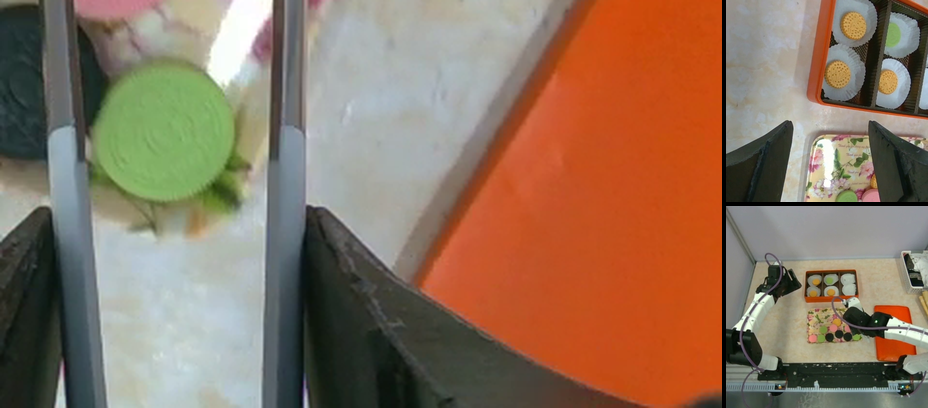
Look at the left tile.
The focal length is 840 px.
Tell which is farther away: point (43, 308) or point (653, 161).
Point (653, 161)

Kindly provide the distance between point (43, 308) and point (653, 161). No need to be exact.
Around 26 centimeters

Estimate the distance from the camera to point (109, 176). No need to be exact.
Around 26 centimeters

Quick one: depth of point (413, 213)? No need to be exact.
Around 30 centimeters

Find the distance between point (235, 39) and the camera. No need to be exact.
Around 26 centimeters

Guess how far point (133, 397) is from the lens. No need to be exact.
Around 29 centimeters

